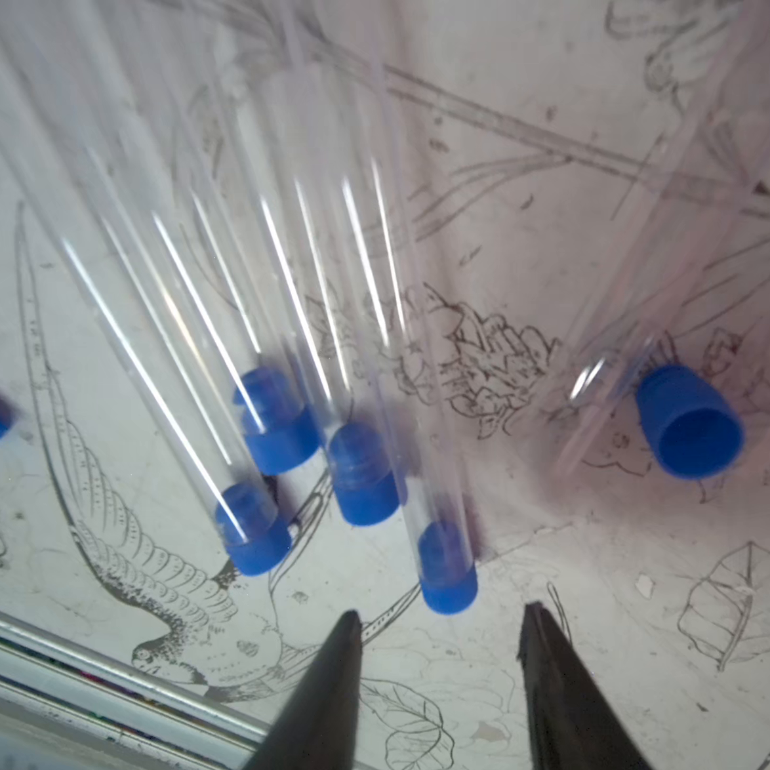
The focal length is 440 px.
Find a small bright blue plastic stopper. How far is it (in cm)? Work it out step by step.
Position in the image: (260, 545)
Edges: (231, 487), (271, 568)
Apparent size = sqrt((271 - 231)**2 + (568 - 487)**2) = 90 px
Actual size ~ 2.3 cm
Distance = focal length * actual size / apparent size = 440 * 2.3 / 90 = 11.2 cm
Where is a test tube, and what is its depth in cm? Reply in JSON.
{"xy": [41, 75], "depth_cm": 8.2}
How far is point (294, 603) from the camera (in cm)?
14.4
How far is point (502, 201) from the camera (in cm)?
8.3
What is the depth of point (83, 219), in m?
0.094
